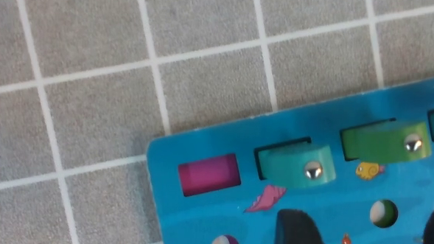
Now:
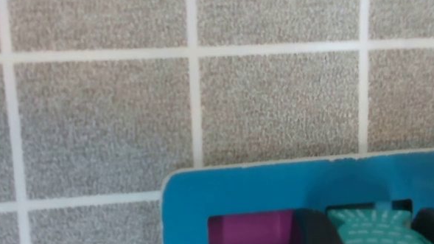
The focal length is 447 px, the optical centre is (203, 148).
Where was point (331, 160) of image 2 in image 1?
[252, 118]
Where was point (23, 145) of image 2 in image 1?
[56, 135]
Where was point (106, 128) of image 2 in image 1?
[106, 118]
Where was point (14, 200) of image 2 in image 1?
[55, 170]
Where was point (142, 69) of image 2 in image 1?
[123, 77]
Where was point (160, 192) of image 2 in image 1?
[145, 154]
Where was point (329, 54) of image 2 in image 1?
[241, 50]
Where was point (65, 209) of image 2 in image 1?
[87, 173]
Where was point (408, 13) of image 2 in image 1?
[290, 16]
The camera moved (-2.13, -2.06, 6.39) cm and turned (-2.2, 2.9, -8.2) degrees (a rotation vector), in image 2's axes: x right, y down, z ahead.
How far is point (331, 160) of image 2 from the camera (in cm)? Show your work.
Same point in image 1: (252, 118)
Lens distortion: small
With the camera's turn undone = (252, 118) rotated by (2.2, -2.9, 8.2) degrees = (234, 107)
Parallax in x = 234 - 331 = -97 px
Pixels from centre = 234 - 203 = 31 px
Depth = (focal length × move right - pixels from centre × move ahead) / parallax = (447 × (-2.13) - 31 × 6.39) / (-97) = (-952.11 - 198.09) / (-97) = -1150.2 / (-97) = 11.9 cm
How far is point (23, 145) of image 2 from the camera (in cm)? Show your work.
Same point in image 1: (56, 135)
Lens distortion: small
With the camera's turn undone = (56, 135) rotated by (2.2, -2.9, 8.2) degrees = (35, 95)
Parallax in y = 95 - 145 = -50 px
Pixels from centre = 95 - 148 = -53 px
Depth = (focal length × move down - pixels from centre × move ahead) / parallax = (447 × (-2.06) - (-53) × 6.39) / (-50) = (-920.82 - (-338.67)) / (-50) = -582.15 / (-50) = 11.6 cm
